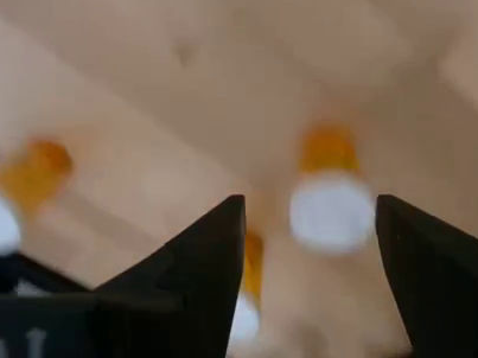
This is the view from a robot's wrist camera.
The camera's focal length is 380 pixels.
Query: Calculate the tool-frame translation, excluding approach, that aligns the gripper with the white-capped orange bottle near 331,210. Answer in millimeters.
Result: 12 mm to the right; 42 mm down
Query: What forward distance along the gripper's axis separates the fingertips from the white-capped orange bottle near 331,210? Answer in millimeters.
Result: 73 mm
